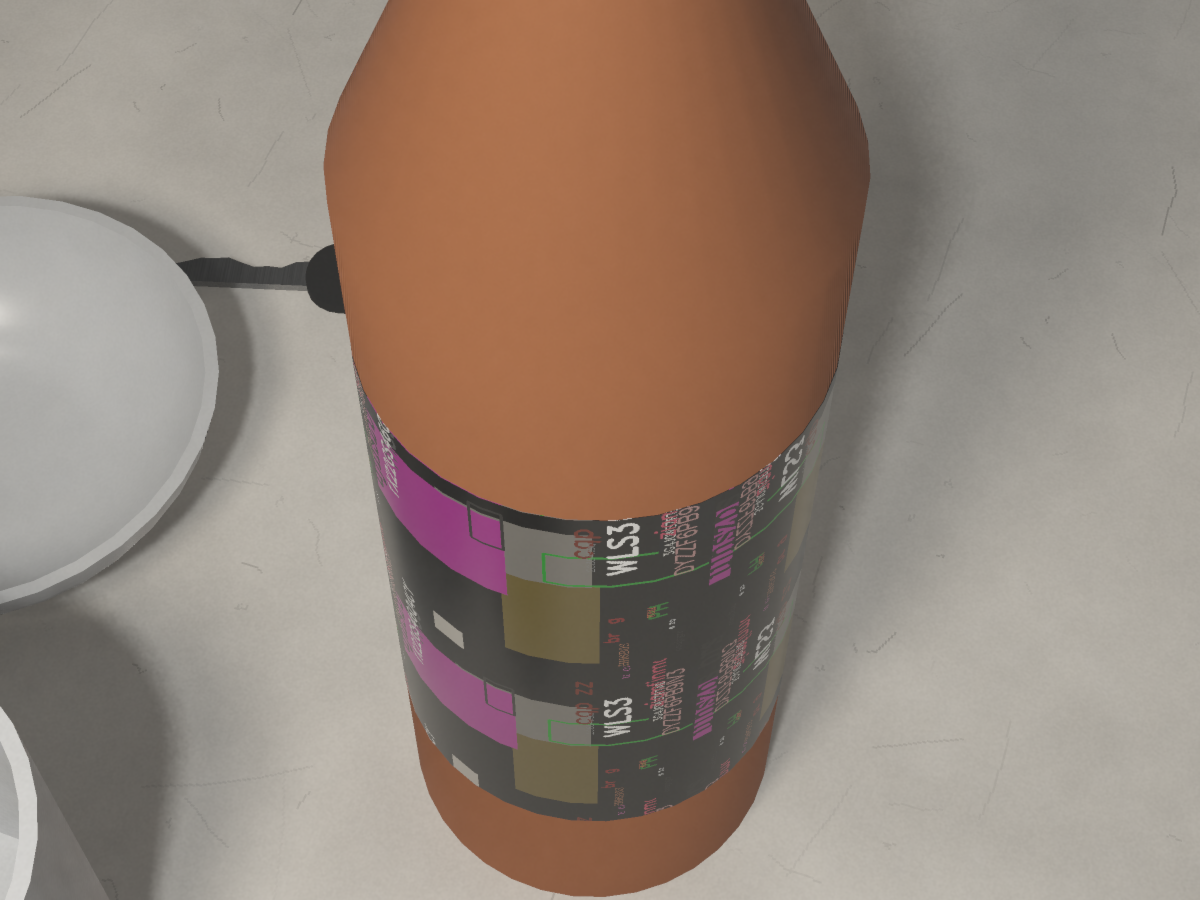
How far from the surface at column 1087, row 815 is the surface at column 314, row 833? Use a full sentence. The distance separating the surface at column 314, row 833 and the surface at column 1087, row 815 is roughly 163 millimetres.
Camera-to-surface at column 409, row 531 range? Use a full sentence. The image puts the surface at column 409, row 531 at a depth of 321 millimetres.
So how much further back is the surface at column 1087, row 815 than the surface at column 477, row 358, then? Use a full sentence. How much farther the surface at column 1087, row 815 is than the surface at column 477, row 358 from the camera: 164 millimetres.
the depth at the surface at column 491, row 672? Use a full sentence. From the viewpoint of this photo, the surface at column 491, row 672 is 340 millimetres away.
